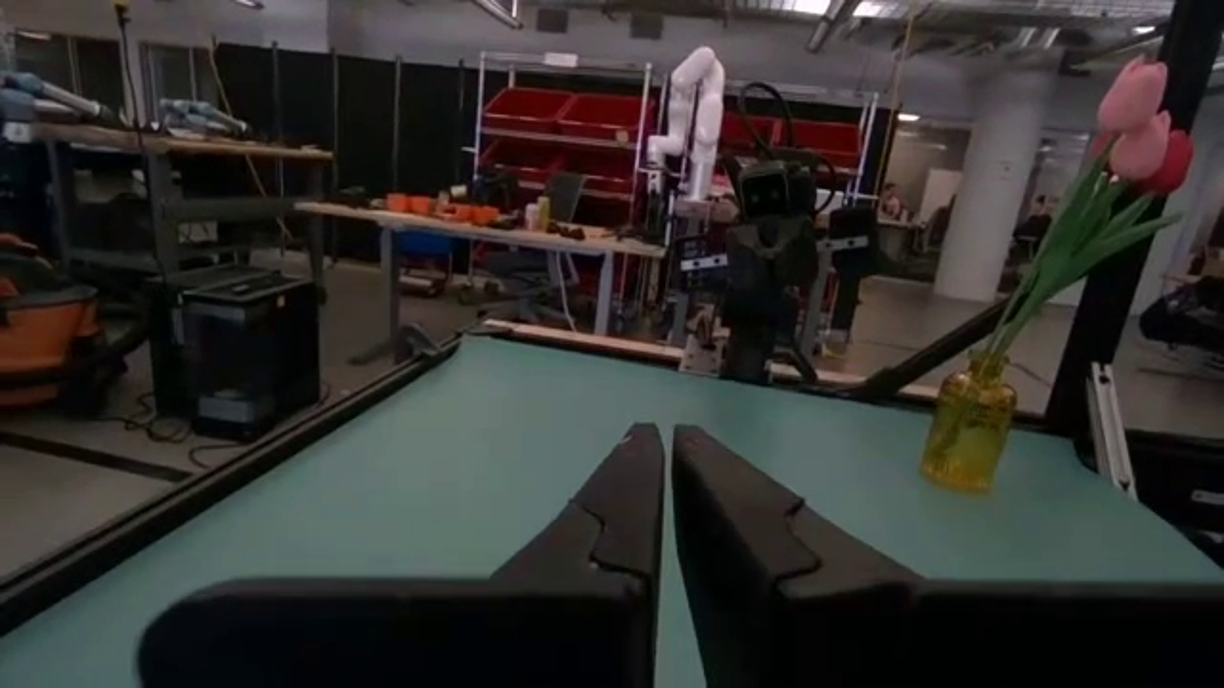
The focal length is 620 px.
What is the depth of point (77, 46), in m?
3.583
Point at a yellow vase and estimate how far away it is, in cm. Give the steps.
Position in the image: (976, 408)
Endpoints: (954, 488), (988, 359)
Size in the image = √((988 − 954)² + (488 − 359)²) = 133 px
Actual size ≈ 12.4 cm
Distance from the camera = focal length × actual size / size in the image = 620 × 12.4 / 133 = 57.8 cm
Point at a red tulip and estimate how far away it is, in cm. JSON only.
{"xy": [1167, 180], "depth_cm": 46.8}
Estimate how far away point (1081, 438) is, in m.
0.676
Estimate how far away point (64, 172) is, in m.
3.119
